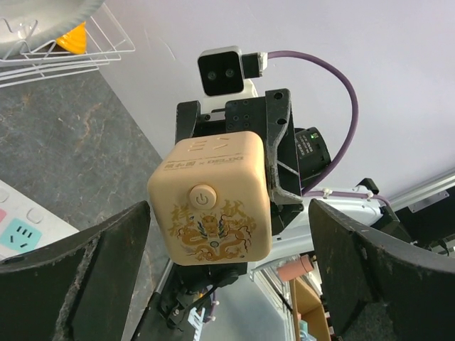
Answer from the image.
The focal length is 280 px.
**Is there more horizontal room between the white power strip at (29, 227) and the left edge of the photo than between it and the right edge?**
no

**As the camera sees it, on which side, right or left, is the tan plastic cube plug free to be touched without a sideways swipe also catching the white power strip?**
right

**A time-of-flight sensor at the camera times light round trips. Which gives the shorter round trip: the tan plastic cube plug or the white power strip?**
the tan plastic cube plug

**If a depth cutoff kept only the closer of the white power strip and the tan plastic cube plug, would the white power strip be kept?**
no

